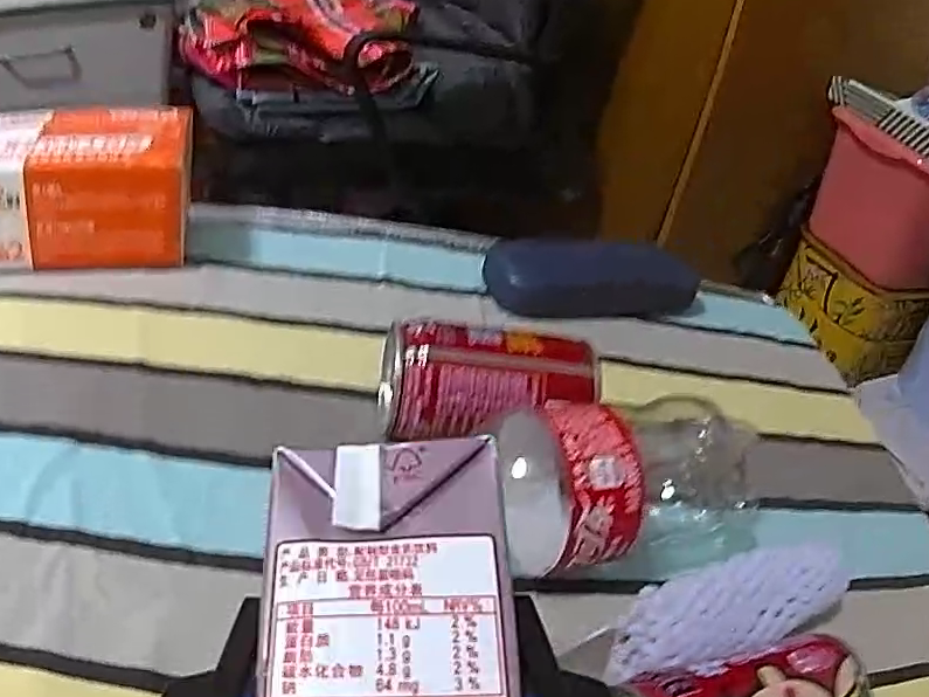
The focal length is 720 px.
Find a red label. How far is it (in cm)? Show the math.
Location: (604, 474)
Opposite edges: (589, 404), (603, 561)
Size in pixels = √((603 − 589)² + (561 − 404)²) = 158 px
Actual size ≈ 5.4 cm
Distance from the camera = focal length × actual size ÷ size in pixels = 720 × 5.4 ÷ 158 = 24.6 cm
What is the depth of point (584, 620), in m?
0.250
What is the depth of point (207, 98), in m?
0.789
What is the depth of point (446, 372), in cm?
27.5
